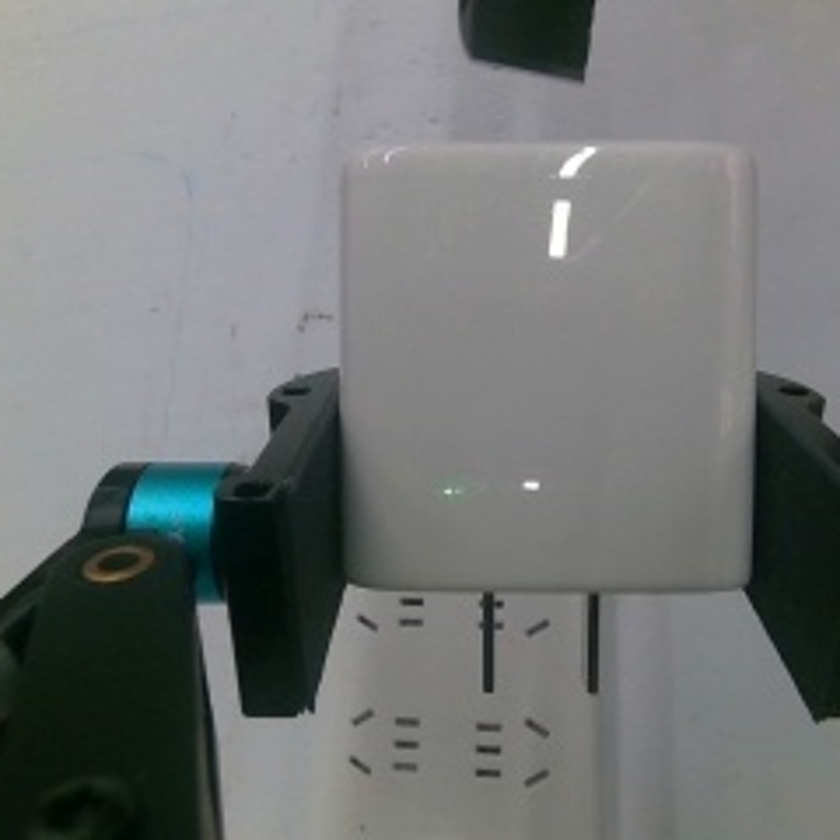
Input: The white charger block at (x=547, y=302) — how wide is it in reality? Measure in m. Tell me briefly.
Output: Looks like 0.046 m.
Input: Camera-to-white charger block at (x=547, y=302) range? Measure in m. Tell me briefly.
Output: Close to 0.086 m.
